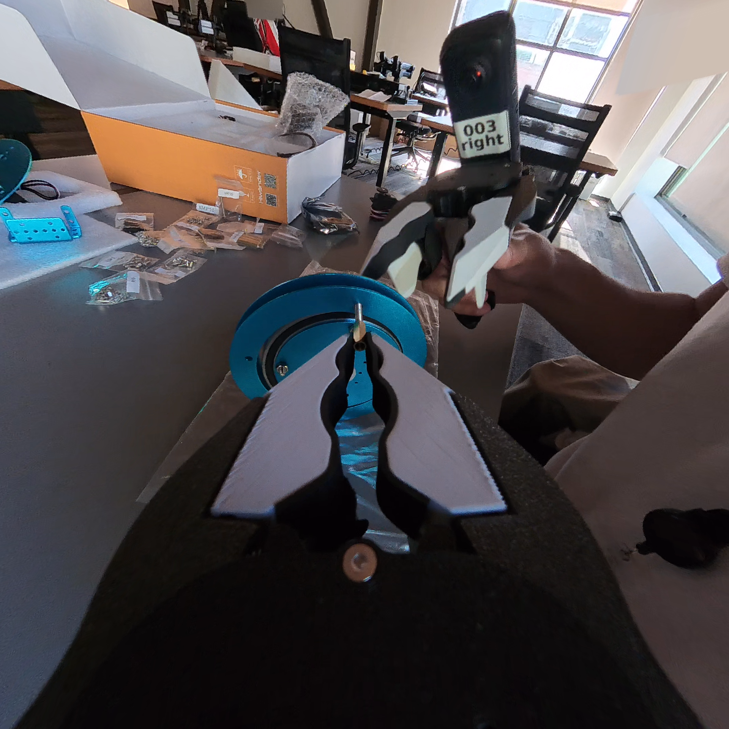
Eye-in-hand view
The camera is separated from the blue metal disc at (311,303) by 0.15 metres.
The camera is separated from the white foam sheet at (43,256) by 0.31 metres.
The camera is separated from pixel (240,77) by 2.65 metres.
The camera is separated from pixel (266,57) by 2.22 metres.
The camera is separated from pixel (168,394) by 0.23 metres.
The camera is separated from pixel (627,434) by 0.25 metres.
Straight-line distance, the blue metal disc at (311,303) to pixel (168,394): 0.15 metres.
